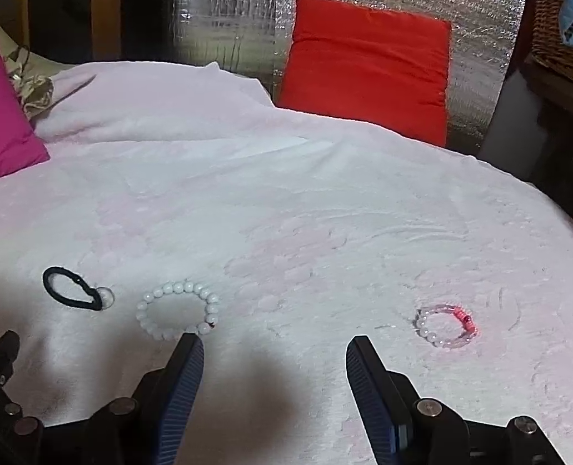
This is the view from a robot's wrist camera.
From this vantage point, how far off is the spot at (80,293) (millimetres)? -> Approximately 243mm
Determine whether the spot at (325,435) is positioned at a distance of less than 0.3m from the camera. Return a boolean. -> True
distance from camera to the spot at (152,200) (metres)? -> Approximately 0.351m
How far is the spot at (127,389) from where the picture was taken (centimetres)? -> Approximately 19.0cm
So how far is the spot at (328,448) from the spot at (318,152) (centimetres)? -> Approximately 40.8cm
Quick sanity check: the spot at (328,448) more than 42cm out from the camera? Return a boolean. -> False
